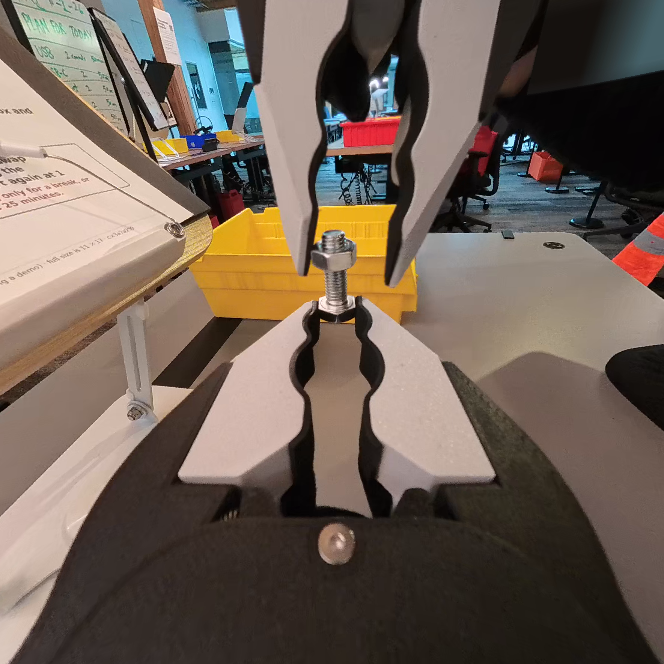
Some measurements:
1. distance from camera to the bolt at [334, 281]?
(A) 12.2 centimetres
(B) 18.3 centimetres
A
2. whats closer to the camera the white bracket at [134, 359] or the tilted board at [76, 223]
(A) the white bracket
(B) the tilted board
B
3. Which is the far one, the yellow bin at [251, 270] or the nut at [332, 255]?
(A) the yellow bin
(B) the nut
A
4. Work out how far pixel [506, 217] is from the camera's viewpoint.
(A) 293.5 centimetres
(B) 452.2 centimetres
A
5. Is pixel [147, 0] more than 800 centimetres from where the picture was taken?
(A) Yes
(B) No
B
